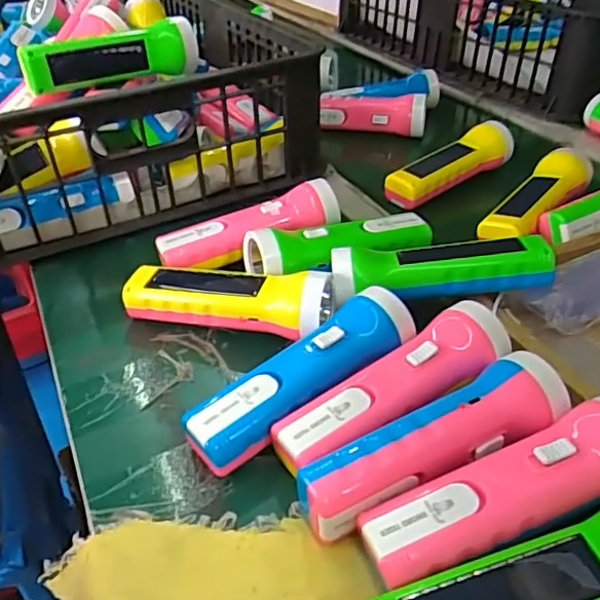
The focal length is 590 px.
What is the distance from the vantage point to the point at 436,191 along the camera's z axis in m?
0.624

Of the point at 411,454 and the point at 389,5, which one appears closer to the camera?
the point at 411,454

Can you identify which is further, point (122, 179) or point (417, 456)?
point (122, 179)

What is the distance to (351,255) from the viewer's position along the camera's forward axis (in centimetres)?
44.5

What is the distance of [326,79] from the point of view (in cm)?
87.4

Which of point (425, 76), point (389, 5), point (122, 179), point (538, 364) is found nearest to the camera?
point (538, 364)

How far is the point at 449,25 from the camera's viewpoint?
2.901ft

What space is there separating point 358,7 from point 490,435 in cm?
95.0

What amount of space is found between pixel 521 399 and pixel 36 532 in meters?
0.643

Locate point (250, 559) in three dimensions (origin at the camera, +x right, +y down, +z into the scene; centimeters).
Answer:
(-2.6, 13.7, 31.4)

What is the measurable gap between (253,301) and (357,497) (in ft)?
0.575

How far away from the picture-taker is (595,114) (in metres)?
0.735

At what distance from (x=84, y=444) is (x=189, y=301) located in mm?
125

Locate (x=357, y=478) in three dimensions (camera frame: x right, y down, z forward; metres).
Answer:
(0.030, 0.092, 0.307)

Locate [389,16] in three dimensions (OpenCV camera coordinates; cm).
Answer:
(15.3, -48.2, 100.8)

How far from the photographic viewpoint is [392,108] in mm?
745

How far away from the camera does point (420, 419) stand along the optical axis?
32.9cm

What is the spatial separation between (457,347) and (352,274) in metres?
0.103

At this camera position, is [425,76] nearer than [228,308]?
No

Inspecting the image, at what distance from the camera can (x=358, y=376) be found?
1.212 ft

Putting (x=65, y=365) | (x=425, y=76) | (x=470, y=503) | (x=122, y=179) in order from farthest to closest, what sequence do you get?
1. (x=425, y=76)
2. (x=122, y=179)
3. (x=65, y=365)
4. (x=470, y=503)

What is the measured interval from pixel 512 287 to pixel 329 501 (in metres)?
0.224

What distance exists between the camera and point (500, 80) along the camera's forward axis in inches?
33.86
